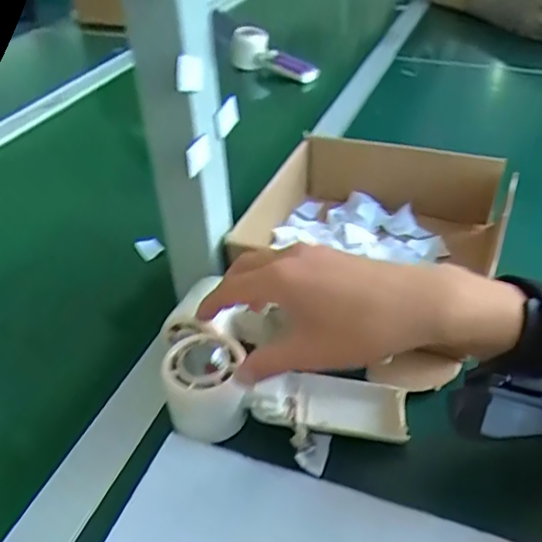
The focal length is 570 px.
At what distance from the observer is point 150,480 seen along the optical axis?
35.4 cm

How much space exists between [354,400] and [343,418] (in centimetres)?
2.0

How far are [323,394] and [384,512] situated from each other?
9.0 centimetres

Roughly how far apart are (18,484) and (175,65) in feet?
2.483

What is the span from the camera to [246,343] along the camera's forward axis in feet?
1.412

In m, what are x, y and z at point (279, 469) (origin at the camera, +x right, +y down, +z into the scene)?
(0.005, 0.126, 0.357)

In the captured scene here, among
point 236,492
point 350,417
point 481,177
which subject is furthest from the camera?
point 481,177

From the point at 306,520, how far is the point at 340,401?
3.49 inches

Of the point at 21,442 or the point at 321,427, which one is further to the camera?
the point at 21,442

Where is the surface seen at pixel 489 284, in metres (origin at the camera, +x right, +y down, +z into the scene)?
(0.122, 0.008, 0.315)

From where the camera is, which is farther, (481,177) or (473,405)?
(481,177)

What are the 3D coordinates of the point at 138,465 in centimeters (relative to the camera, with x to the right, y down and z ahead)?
(-8.6, 12.6, 36.7)

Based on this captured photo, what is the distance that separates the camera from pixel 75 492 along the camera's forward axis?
36.1 cm

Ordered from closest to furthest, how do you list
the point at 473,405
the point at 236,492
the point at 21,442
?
the point at 473,405 → the point at 236,492 → the point at 21,442

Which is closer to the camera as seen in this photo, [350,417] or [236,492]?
[236,492]

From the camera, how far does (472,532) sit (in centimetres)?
32.4

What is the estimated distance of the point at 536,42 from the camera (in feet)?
3.631

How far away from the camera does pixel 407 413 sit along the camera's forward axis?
39.8 centimetres

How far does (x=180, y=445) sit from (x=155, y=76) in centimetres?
24.0

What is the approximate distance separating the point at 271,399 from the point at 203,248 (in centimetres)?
13.3

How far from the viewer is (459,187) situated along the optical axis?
0.593m

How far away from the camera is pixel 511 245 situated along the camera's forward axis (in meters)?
0.780

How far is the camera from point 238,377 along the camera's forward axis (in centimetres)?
34.0
